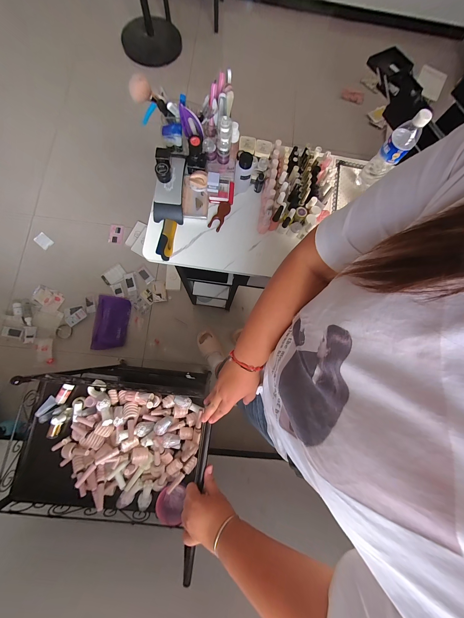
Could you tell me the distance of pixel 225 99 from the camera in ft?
1.81

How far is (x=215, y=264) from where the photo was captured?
655 mm

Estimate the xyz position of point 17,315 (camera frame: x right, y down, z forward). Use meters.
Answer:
(-1.139, 0.035, 1.229)

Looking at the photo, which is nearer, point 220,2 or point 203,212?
point 203,212

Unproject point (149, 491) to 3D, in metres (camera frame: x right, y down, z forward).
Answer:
(-0.216, 0.475, 0.602)

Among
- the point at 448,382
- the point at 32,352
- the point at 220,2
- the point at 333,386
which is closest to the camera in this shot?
the point at 448,382

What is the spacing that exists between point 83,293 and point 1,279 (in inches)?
17.41

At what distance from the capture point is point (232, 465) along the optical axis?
1053mm

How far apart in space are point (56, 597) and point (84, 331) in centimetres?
107.1

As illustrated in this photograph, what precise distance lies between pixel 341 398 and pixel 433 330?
91mm

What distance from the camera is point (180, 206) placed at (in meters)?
0.64

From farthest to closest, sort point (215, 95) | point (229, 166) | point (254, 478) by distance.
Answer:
point (254, 478)
point (229, 166)
point (215, 95)

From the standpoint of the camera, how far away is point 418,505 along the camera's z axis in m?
0.15

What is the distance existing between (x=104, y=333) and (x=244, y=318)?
789 mm

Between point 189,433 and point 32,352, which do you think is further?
point 32,352

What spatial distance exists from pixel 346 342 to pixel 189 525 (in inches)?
19.26

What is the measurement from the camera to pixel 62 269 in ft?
4.46

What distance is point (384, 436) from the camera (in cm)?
17.3

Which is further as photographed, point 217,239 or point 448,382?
point 217,239

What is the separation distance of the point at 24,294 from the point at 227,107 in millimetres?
1437

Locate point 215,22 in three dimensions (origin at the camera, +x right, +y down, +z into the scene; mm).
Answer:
(-129, -2213, 1785)

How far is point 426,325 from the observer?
0.16 meters

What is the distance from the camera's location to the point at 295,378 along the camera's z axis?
0.997 feet
